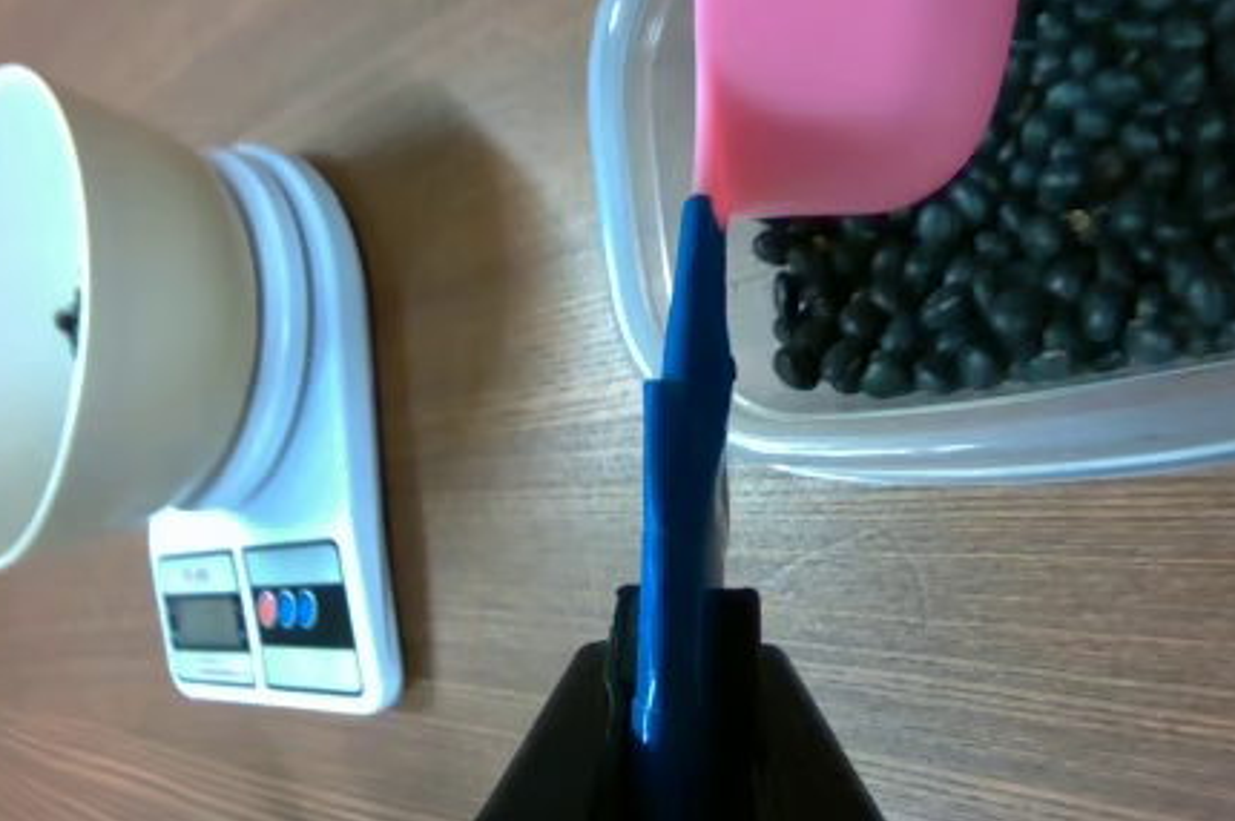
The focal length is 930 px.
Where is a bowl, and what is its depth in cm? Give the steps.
Pixel: (81, 210)
Edges: (83, 99), (83, 535)
Apparent size = 535 − 99 = 436 px
Actual size ≈ 13.5 cm
Distance from the camera = focal length × actual size / apparent size = 930 × 13.5 / 436 = 28.8 cm
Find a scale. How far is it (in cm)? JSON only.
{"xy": [268, 546], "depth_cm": 34.7}
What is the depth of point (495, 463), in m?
0.306
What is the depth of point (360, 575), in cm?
31.6
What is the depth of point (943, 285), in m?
0.177
